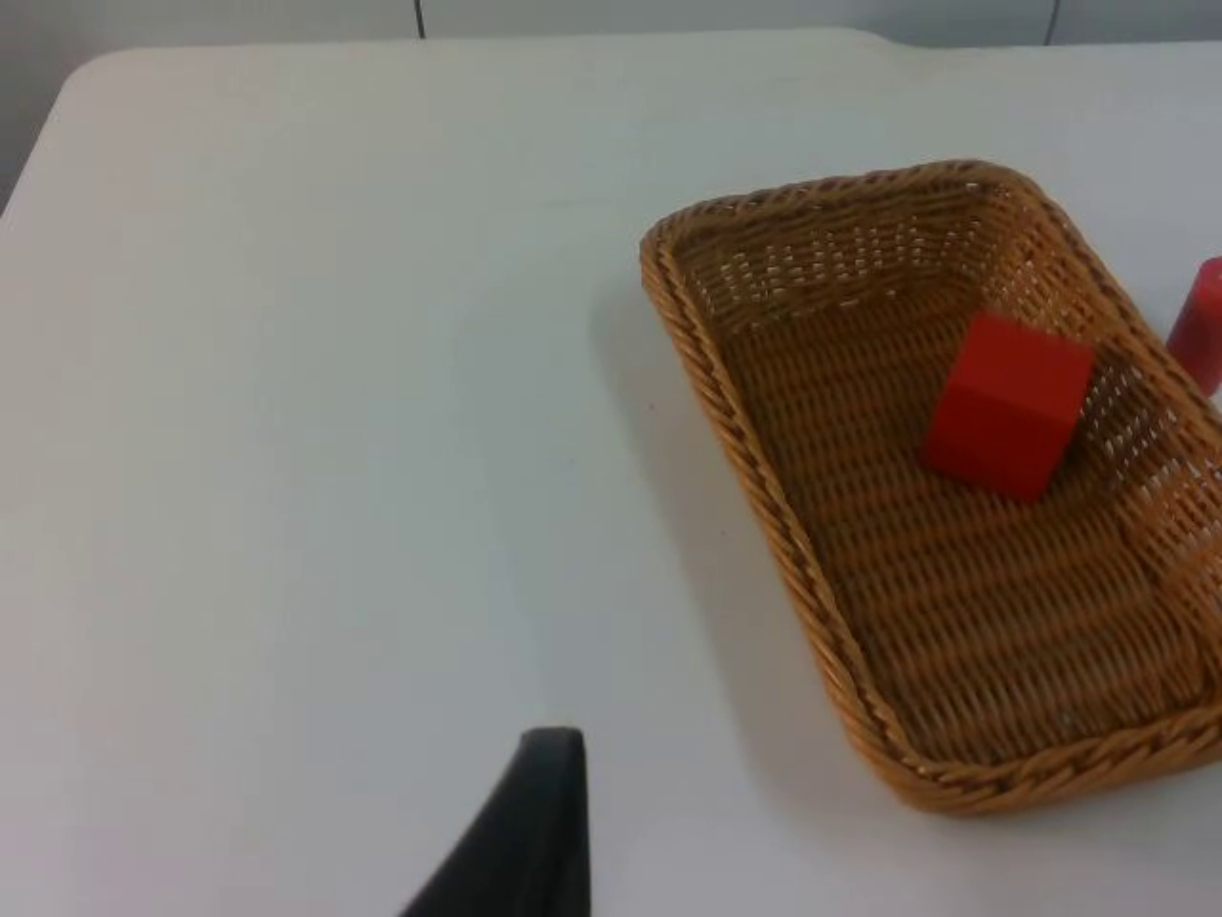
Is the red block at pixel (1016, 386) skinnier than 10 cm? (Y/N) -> Y
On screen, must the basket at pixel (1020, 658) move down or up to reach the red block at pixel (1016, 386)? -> up
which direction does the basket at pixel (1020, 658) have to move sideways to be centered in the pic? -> left
